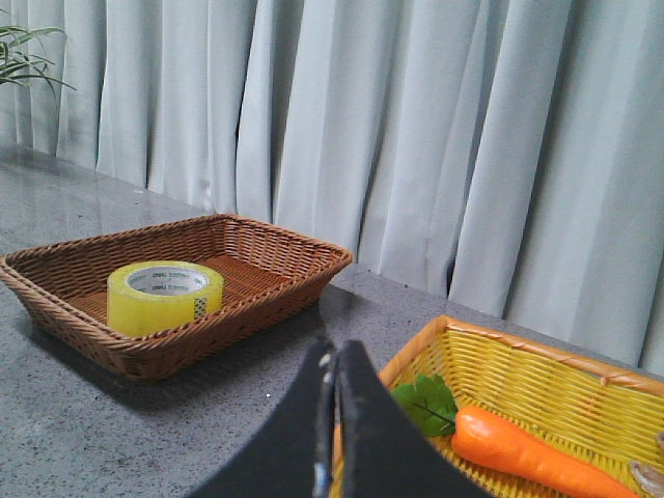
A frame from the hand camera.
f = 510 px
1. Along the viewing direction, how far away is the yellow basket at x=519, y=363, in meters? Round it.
0.47 m
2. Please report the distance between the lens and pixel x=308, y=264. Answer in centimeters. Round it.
67 cm
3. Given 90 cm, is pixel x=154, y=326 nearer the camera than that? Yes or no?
yes
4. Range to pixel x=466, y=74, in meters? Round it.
0.64 m
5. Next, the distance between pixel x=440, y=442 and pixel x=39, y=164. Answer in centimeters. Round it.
111 cm
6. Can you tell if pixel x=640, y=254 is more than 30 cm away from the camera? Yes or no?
yes
